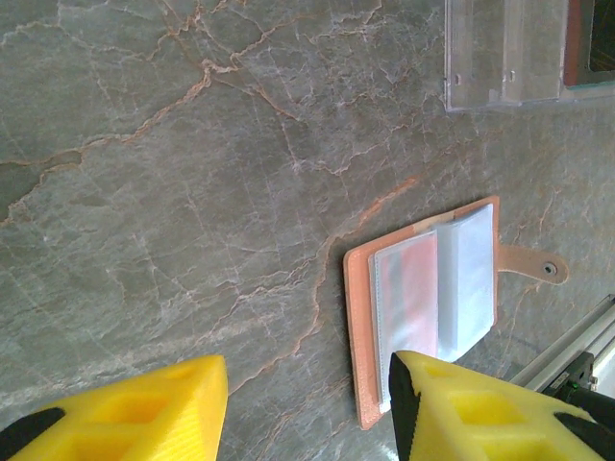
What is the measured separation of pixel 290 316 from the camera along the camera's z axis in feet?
0.577

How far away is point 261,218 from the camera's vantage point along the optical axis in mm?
160

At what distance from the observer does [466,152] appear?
0.255 m

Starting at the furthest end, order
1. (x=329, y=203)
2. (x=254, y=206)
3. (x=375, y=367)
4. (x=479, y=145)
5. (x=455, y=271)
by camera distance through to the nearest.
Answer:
1. (x=479, y=145)
2. (x=455, y=271)
3. (x=375, y=367)
4. (x=329, y=203)
5. (x=254, y=206)

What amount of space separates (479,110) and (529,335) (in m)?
0.235

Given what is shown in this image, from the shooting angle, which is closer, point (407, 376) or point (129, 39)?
point (407, 376)

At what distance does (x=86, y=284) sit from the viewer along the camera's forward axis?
122 millimetres

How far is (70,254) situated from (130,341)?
0.121 ft

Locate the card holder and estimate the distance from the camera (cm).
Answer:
(424, 308), 22.5 cm

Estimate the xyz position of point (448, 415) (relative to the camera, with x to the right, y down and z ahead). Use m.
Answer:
(0.024, 0.030, 0.062)

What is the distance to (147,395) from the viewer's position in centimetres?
7.1

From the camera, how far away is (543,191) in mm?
344

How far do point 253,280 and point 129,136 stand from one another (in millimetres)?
73

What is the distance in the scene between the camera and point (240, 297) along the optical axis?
6.22 inches

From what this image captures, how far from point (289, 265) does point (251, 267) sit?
20 millimetres

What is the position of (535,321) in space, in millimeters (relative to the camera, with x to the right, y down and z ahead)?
(229, 88, 369)

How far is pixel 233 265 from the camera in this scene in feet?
0.505

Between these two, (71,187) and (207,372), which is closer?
(207,372)
